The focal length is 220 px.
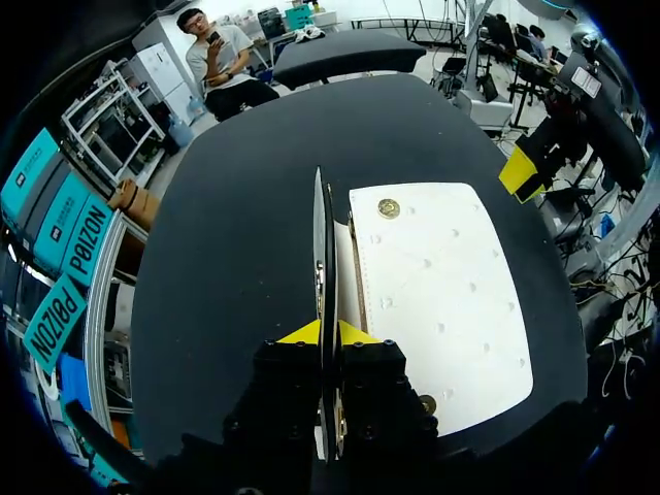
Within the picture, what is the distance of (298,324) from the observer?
20.9cm

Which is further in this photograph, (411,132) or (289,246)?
(411,132)

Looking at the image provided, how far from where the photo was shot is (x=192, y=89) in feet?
9.386

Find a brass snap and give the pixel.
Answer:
(389, 207)

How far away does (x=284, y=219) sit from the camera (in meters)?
0.276

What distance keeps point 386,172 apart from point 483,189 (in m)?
0.136

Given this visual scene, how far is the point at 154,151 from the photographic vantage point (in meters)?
2.470

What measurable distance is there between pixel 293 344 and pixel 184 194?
0.443 m

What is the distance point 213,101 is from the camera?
3.424 ft

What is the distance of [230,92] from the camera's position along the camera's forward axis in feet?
3.463

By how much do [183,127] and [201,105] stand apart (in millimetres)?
1135

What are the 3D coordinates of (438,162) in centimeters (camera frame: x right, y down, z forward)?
(15.4, -11.7, 26.5)

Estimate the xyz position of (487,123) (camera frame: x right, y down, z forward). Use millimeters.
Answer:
(1208, -935, 1148)

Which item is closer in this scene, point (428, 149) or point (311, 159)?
point (428, 149)

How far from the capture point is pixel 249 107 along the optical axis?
1.171 meters

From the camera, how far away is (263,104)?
50.2 centimetres

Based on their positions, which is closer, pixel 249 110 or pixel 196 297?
pixel 196 297

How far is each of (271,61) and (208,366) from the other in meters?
4.889
